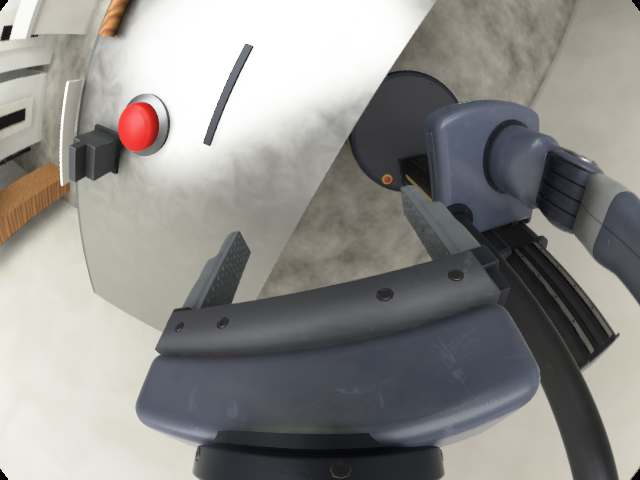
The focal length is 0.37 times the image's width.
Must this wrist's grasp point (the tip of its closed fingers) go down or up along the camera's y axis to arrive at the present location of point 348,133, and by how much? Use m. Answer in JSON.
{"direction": "up", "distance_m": 0.155}

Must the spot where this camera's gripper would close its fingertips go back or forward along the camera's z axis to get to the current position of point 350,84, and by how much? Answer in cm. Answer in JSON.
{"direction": "forward", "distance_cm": 14.6}

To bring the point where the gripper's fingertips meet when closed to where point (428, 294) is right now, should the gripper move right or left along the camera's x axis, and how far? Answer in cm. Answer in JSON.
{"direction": "right", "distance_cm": 2.8}

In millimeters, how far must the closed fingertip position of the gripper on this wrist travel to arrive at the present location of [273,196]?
270

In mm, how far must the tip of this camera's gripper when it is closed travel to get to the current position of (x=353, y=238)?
1382

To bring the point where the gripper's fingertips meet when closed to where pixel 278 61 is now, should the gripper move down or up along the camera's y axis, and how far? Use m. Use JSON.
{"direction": "up", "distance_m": 0.255}

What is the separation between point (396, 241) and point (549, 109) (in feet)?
4.620

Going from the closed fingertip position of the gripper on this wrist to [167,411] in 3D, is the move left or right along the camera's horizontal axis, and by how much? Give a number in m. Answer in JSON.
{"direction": "left", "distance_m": 0.041}

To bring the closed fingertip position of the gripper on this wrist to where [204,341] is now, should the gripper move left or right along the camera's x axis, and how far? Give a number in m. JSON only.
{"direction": "left", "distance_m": 0.036}

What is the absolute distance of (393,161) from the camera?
99.2cm

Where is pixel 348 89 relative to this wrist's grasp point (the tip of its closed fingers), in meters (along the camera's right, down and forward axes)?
(0.043, -0.215, 0.151)

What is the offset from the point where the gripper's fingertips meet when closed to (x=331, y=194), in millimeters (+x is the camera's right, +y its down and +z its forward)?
(67, -252, 1200)

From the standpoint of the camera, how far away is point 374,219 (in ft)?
4.737

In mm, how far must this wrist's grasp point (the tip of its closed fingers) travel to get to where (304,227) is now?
1326

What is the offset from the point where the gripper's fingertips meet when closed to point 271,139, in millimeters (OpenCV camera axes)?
(-77, -148, 194)

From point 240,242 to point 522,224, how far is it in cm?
61.2

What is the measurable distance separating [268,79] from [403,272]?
35.7 centimetres

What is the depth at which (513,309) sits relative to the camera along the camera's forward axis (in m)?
0.232

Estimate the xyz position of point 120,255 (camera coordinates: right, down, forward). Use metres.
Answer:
(-0.541, 0.042, 0.482)

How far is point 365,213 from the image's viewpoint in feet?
4.665
